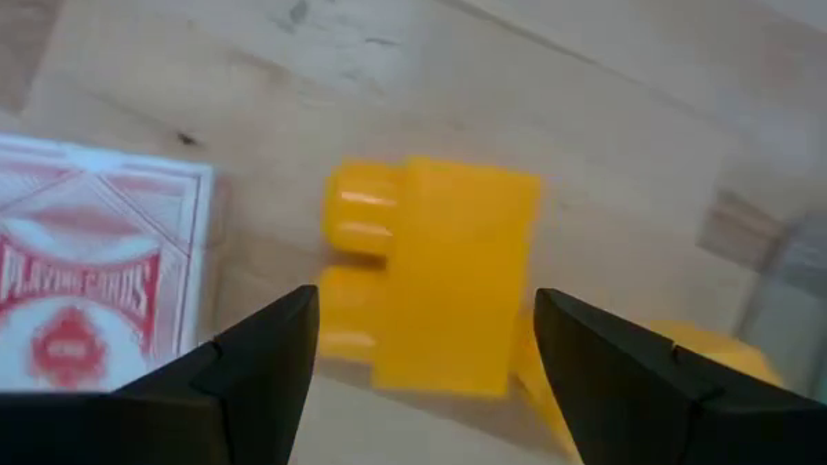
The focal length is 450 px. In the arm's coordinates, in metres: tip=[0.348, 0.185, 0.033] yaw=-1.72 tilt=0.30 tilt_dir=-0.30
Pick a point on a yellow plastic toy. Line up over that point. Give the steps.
Yellow plastic toy: pixel (433, 214)
Going straight down, the gripper lands at: (421, 292)
Error right in the picture ≈ 0.003 m
Error up in the picture ≈ 0.022 m
Picture right, in the arm's axes = (cos(yaw), sin(yaw)) = (cos(-1.72), sin(-1.72)) = (-0.149, -0.989)
Picture up, in the arm's axes = (-sin(yaw), cos(yaw)) = (0.989, -0.149)
Move = error right × picture right + error up × picture up = 0.003 × (-0.149, -0.989) + 0.022 × (0.989, -0.149) = (0.021, -0.006) m
Goal = tip + move = (0.348, 0.185) + (0.021, -0.006) = (0.369, 0.179) m
Length of the move = √(0.021² + (-0.006)²) = 0.022 m
Lined up to begin with (within 0.02 m)? 0.022 ≥ 0.02, so no
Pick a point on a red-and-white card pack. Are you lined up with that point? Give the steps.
Red-and-white card pack: pixel (84, 220)
Going straight down, the gripper lands at: (421, 292)
Error right in the picture ≈ -0.093 m
Error up in the picture ≈ 0.020 m
Picture right, in the arm's axes = (cos(yaw), sin(yaw)) = (cos(-1.72), sin(-1.72)) = (-0.149, -0.989)
Picture up, in the arm's axes = (-sin(yaw), cos(yaw)) = (0.989, -0.149)
Move = error right × picture right + error up × picture up = -0.093 × (-0.149, -0.989) + 0.020 × (0.989, -0.149) = (0.034, 0.089) m
Goal = tip + move = (0.348, 0.185) + (0.034, 0.089) = (0.382, 0.274) m
Length of the move = √(0.034² + 0.089²) = 0.095 m
Lined up (within 0.02 m)? 0.095 ≥ 0.02, so no
